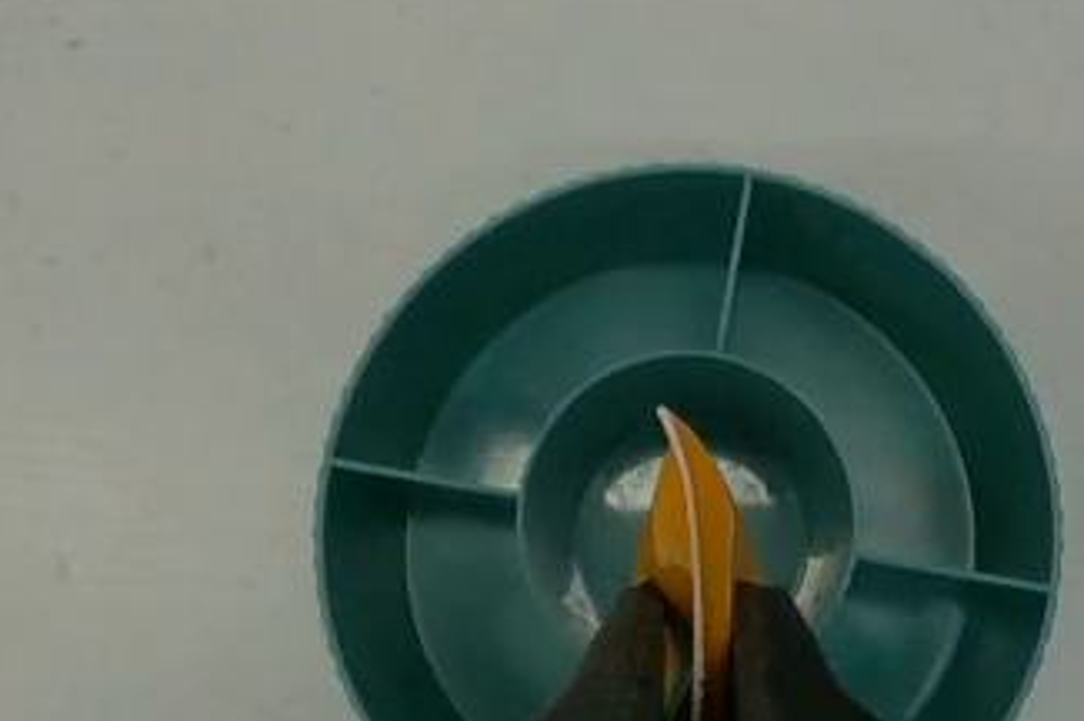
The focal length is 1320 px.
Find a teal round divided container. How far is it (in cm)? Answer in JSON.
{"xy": [858, 395], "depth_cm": 33.6}
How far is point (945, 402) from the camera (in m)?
0.321
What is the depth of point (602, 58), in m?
0.371
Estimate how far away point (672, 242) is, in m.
0.311
